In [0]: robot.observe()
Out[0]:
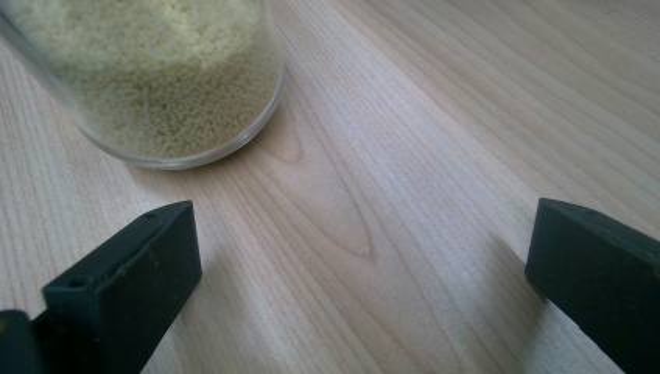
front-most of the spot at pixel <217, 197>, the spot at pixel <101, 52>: The spot at pixel <101, 52>.
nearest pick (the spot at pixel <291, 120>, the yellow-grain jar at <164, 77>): The yellow-grain jar at <164, 77>.
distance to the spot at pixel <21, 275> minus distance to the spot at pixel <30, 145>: -2.5 centimetres.
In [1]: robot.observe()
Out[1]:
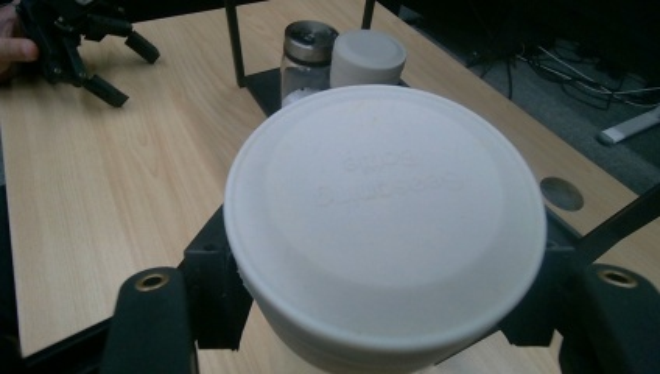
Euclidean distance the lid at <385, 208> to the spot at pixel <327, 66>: 28.4 centimetres.
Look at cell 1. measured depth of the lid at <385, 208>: 6.8 centimetres.
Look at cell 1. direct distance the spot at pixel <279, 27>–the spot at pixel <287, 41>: 26.8 centimetres.
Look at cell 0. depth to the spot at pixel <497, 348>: 10.2 centimetres.
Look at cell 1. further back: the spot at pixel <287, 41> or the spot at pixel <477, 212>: The spot at pixel <287, 41>.
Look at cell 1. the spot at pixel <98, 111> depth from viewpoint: 39.1 centimetres.
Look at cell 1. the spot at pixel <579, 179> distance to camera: 40.2 centimetres.
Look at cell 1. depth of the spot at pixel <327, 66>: 32.5 centimetres.
